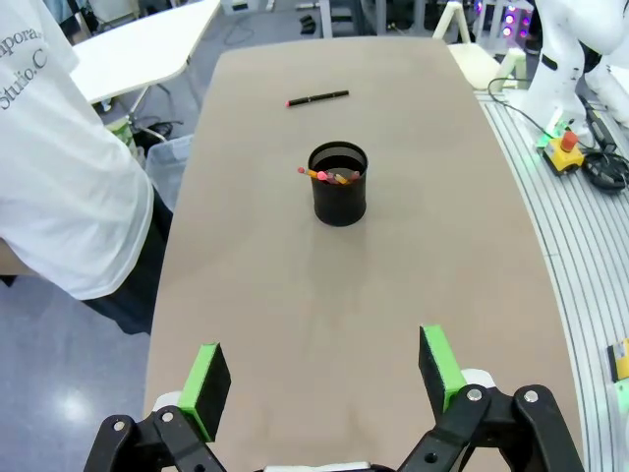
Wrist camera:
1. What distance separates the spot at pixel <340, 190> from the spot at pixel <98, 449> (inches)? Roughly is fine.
17 inches.
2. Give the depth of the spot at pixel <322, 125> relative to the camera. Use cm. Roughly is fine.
66 centimeters.
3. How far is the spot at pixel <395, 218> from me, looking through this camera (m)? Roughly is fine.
0.54 meters.
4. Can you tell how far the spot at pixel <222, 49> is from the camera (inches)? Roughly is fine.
105 inches.
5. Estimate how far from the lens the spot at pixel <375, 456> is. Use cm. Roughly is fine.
37 centimeters.
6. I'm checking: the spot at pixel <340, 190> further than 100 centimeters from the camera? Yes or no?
No.
